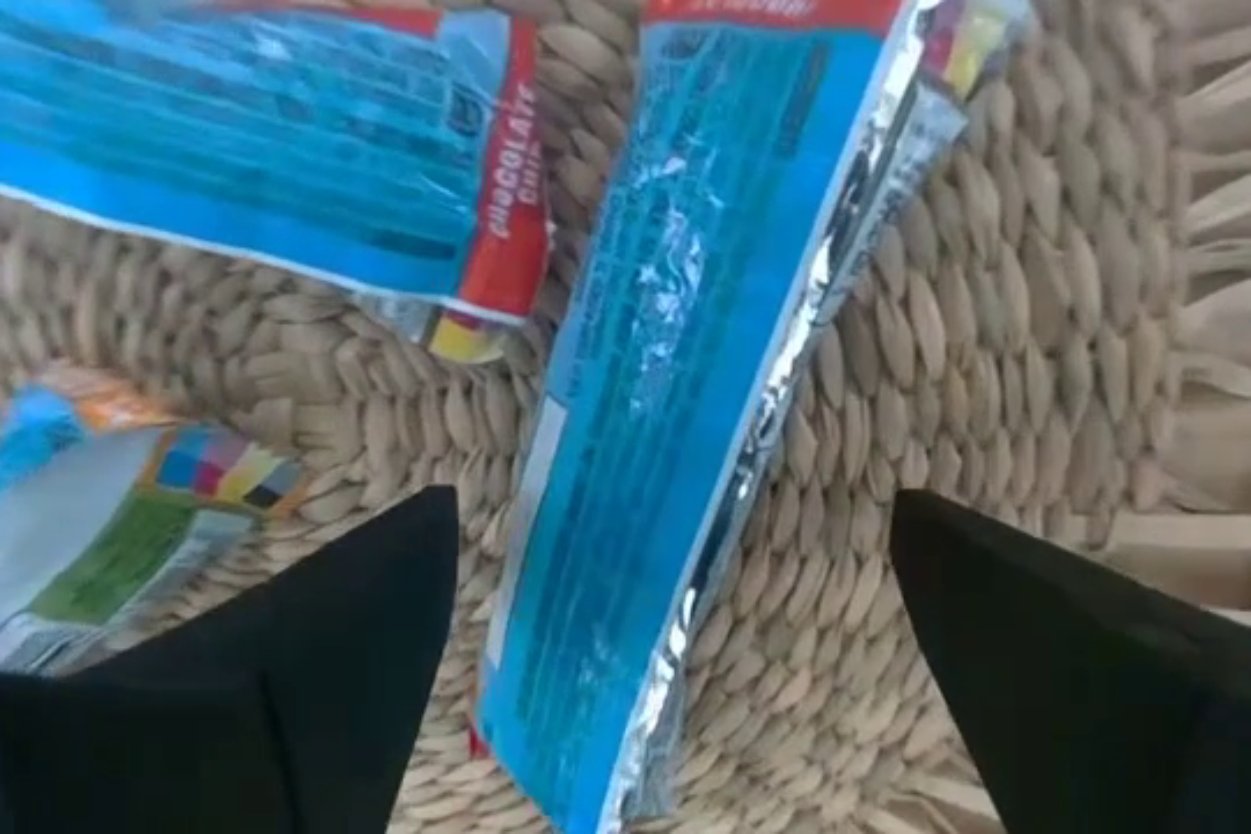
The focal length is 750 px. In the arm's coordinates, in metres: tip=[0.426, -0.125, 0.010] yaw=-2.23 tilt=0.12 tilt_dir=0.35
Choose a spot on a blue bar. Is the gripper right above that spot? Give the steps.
Blue bar: pixel (703, 397)
Going straight down, the gripper lands at: (676, 538)
Gap right in the image ~ 0.003 m
Gap up in the image ~ 0.027 m
Image right, in the arm's axes = (cos(yaw), sin(yaw)) = (cos(-2.23), sin(-2.23)) = (-0.612, -0.790)
Image up, in the arm's axes = (-sin(yaw), cos(yaw)) = (0.790, -0.612)
Move = gap right * image right + gap up * image up = 0.003 * (-0.612, -0.790) + 0.027 * (0.790, -0.612) = (0.019, -0.019) m
Goal = tip + move = (0.426, -0.125) + (0.019, -0.019) = (0.445, -0.144) m
Distance to move = sqrt(0.019**2 + (-0.019)**2) = 0.027 m
Lined up (within 0.02 m)? 0.027 >= 0.02, so no
